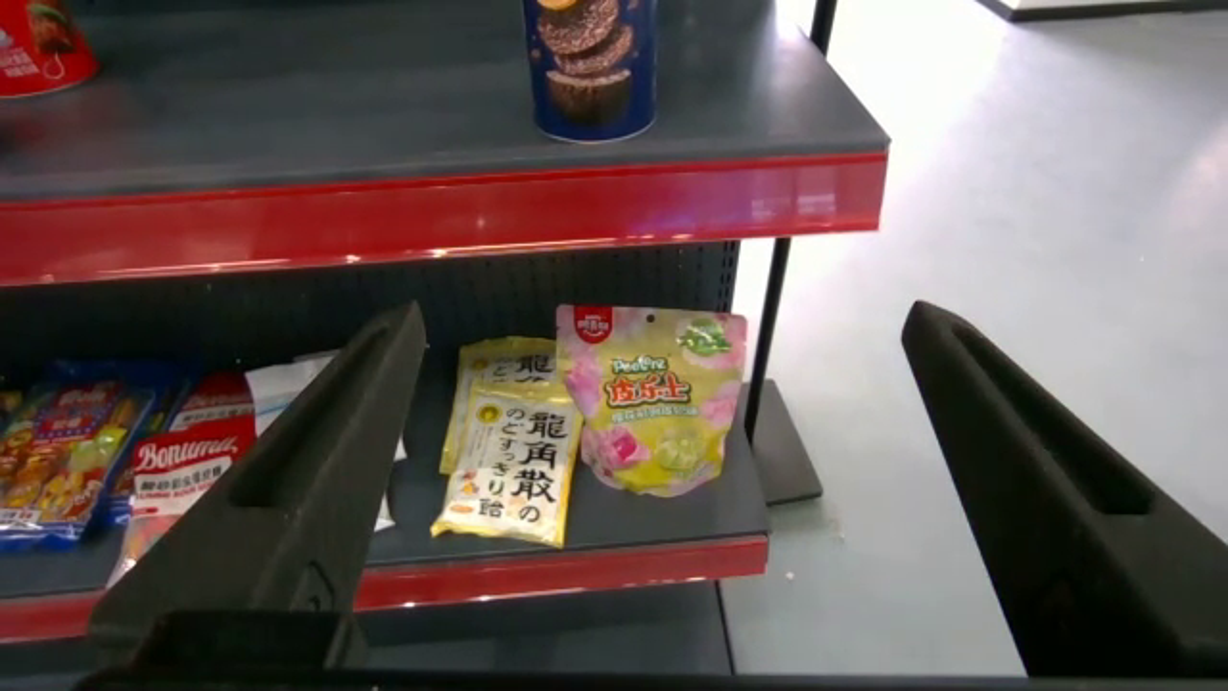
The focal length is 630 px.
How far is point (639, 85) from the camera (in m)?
0.314
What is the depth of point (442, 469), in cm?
68.6
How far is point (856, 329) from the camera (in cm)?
158.3
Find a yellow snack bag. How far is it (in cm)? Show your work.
Position in the image: (513, 446)
Edge pixels: (459, 454), (570, 472)
Size in the image = sqrt((570 - 459)**2 + (472 - 454)**2) = 112 px
Actual size ~ 12.1 cm
Depth = focal length * actual size / size in the image = 630 * 12.1 / 112 = 68.1 cm
